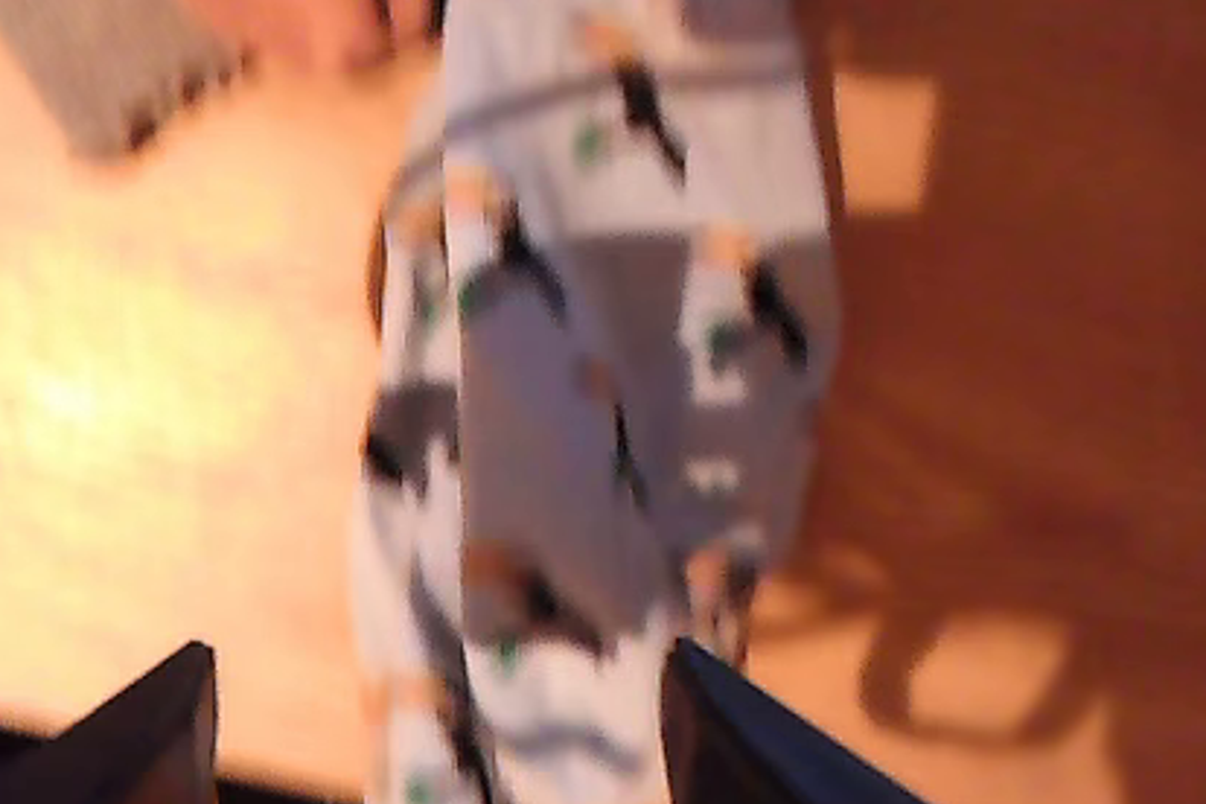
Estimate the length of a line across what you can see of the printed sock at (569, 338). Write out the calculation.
True size ≈ 8.5 cm
Endpoints: (379, 326), (836, 356)
Size in the image = √((836 - 379)² + (356 - 326)²) = 458 px
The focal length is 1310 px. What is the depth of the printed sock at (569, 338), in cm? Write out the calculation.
Distance from the camera = focal length × true size / size in the image = 1310 × 8.5 / 458 = 24.3 cm
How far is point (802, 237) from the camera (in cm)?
23.7
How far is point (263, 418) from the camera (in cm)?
26.8
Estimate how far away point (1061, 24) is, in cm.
25.3
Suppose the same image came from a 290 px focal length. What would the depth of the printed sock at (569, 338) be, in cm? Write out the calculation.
Distance from the camera = focal length × true size / size in the image = 290 × 8.5 / 458 = 5.4 cm
